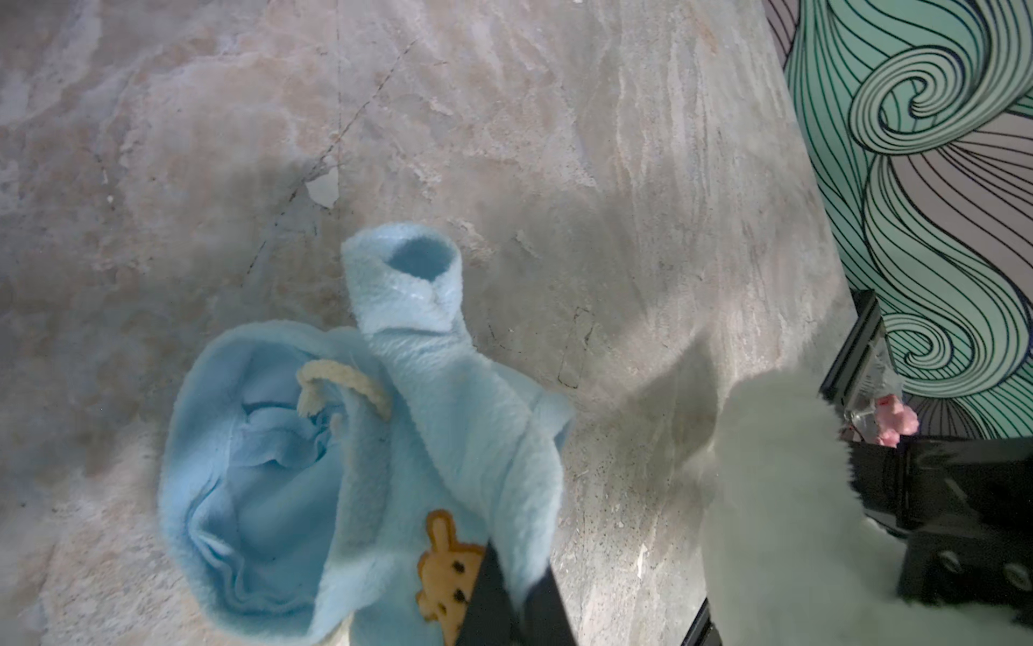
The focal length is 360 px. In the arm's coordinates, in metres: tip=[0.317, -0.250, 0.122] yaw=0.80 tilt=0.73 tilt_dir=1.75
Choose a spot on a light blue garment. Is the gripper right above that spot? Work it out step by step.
Light blue garment: pixel (296, 505)
Where the gripper would land: (404, 455)
Error right in the image ≈ -0.050 m
Error up in the image ≈ -0.006 m
Image right, in the arm's axes = (cos(yaw), sin(yaw)) = (cos(0.80), sin(0.80)) = (0.697, 0.717)
Image up, in the arm's axes = (-sin(yaw), cos(yaw)) = (-0.717, 0.697)
Move = error right · image right + error up · image up = -0.050 · (0.697, 0.717) + (-0.006) · (-0.717, 0.697) = (-0.031, -0.040) m
Target = tip + move = (0.317, -0.250) + (-0.031, -0.040) = (0.286, -0.290) m
Length of the move = √((-0.031)² + (-0.040)²) = 0.051 m
Lined up (within 0.02 m)? 0.051 ≥ 0.02, so no
